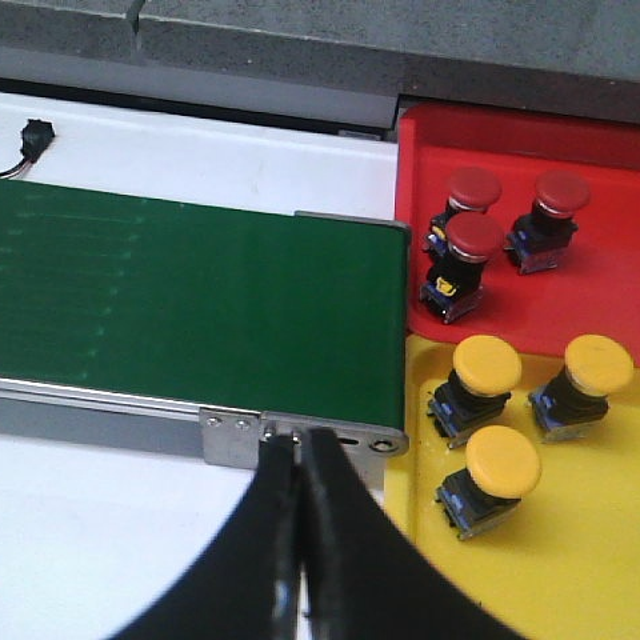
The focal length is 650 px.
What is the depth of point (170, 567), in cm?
36.9
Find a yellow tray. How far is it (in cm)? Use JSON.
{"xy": [614, 552], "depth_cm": 38.2}
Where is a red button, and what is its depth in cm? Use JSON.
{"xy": [475, 187], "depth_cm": 45.3}
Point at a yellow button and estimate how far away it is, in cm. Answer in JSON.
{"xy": [504, 463], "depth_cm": 33.2}
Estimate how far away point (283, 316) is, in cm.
39.1
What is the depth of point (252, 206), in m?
0.543
